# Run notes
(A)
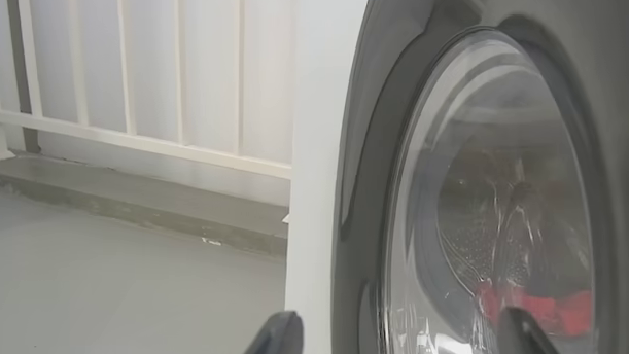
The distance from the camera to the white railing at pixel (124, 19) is 159 centimetres.
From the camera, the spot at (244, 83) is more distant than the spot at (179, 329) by 37 centimetres.
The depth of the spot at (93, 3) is 163 centimetres.
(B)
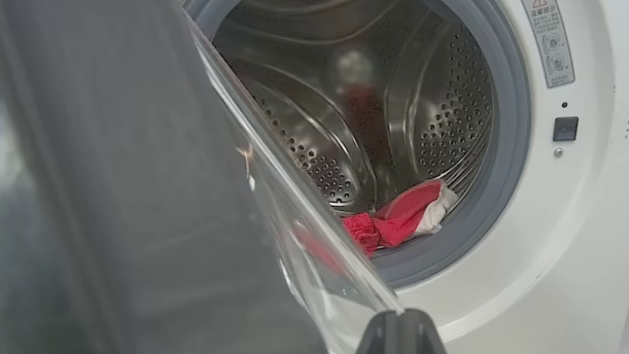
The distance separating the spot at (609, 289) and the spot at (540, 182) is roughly 15 centimetres.
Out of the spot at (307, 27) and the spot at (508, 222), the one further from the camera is the spot at (307, 27).
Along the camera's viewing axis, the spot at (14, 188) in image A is 183 centimetres out.
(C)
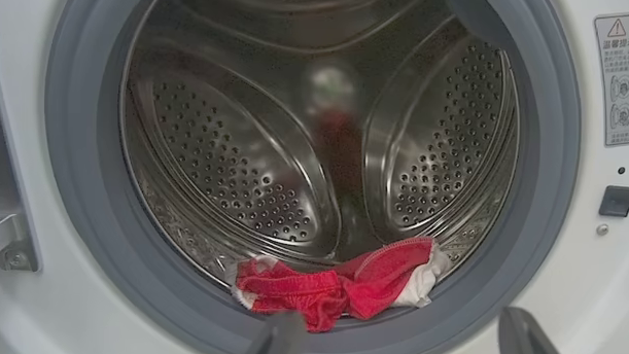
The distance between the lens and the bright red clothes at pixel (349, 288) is 42 centimetres.
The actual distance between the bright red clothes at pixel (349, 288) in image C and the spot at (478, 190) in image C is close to 32 centimetres.
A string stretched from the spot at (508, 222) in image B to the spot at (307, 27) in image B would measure 44 centimetres.
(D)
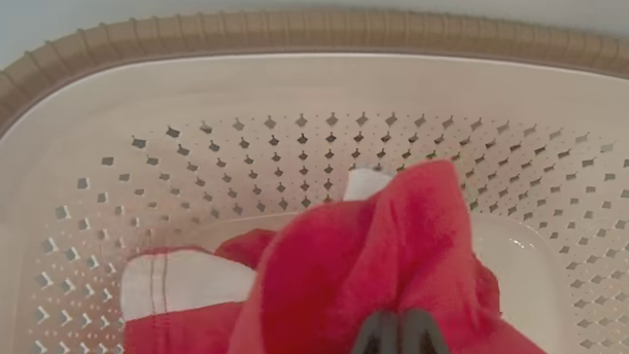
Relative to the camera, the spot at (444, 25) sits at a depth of 18 centimetres.
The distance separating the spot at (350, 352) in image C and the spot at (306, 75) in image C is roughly 39 centimetres.
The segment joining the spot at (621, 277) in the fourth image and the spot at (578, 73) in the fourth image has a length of 9 centimetres.
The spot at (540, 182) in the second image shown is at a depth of 46 centimetres.
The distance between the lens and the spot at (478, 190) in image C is 67 centimetres.
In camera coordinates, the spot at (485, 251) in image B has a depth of 50 centimetres.
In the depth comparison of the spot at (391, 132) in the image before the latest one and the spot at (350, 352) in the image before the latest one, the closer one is the spot at (350, 352) in the image before the latest one.
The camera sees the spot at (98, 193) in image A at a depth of 164 centimetres.
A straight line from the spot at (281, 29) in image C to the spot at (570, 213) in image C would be 43 centimetres long.
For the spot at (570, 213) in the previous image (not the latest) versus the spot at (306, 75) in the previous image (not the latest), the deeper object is the spot at (306, 75) in the previous image (not the latest).
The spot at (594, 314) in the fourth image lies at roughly 21 centimetres from the camera.
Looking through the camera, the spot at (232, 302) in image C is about 42 centimetres away.
